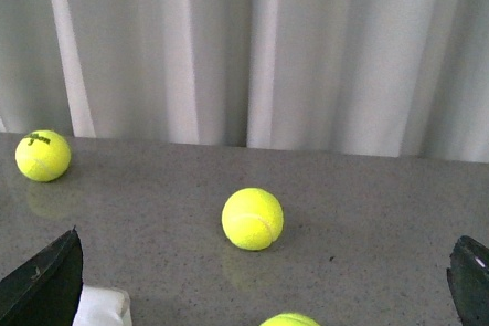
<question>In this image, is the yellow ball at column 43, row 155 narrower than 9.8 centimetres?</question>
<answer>Yes</answer>
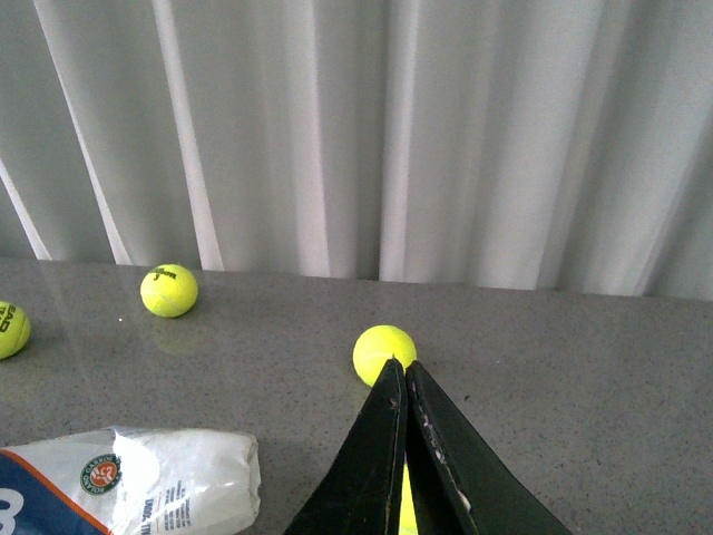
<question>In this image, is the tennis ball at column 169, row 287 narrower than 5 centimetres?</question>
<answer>No</answer>
